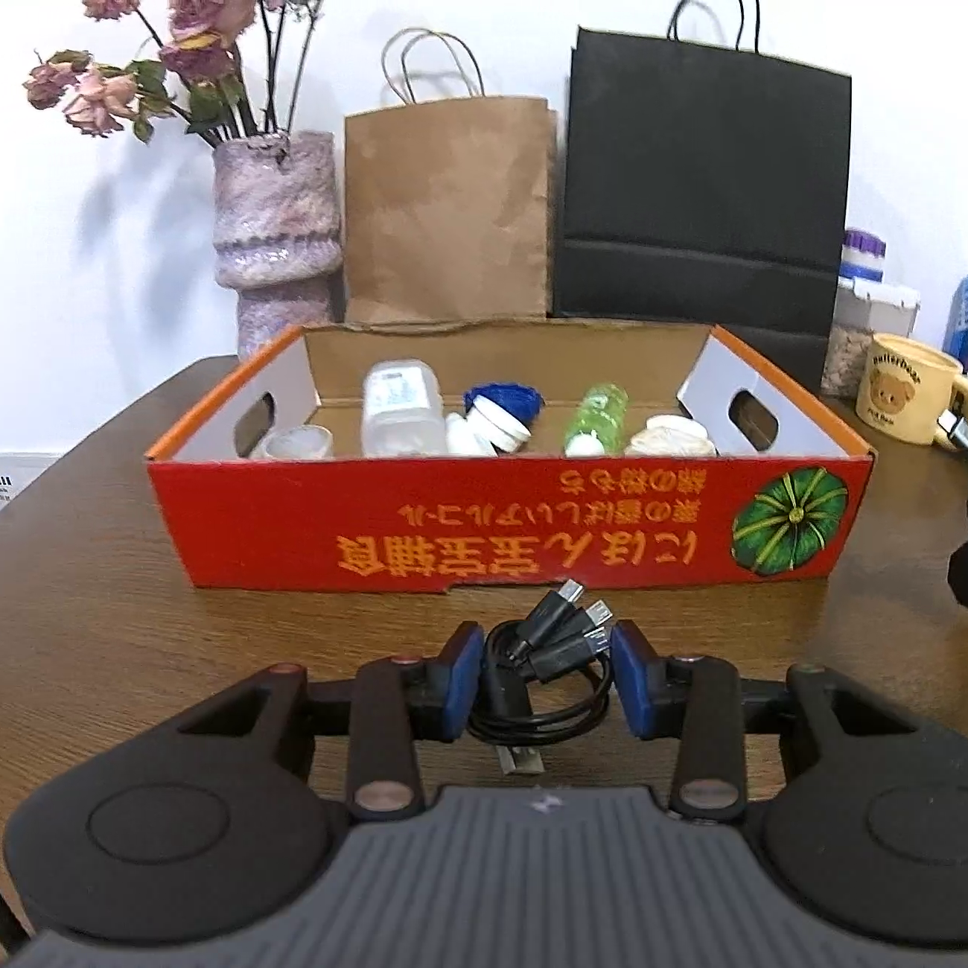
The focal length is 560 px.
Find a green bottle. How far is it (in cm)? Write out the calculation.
Location: (597, 418)
Edge pixels: (571, 417), (622, 425)
Size in the image = sqrt((622 - 571)^2 + (425 - 417)^2) = 52 px
Actual size ≈ 3.2 cm
Distance = focal length * actual size / size in the image = 560 * 3.2 / 52 = 34.5 cm
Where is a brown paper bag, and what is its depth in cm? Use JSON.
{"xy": [448, 217], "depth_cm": 46.1}
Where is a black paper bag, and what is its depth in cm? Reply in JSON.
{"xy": [701, 194], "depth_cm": 40.7}
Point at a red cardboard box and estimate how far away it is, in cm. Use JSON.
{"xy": [508, 533], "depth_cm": 22.4}
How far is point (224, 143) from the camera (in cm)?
36.4
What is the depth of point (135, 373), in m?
0.608
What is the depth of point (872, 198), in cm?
48.6
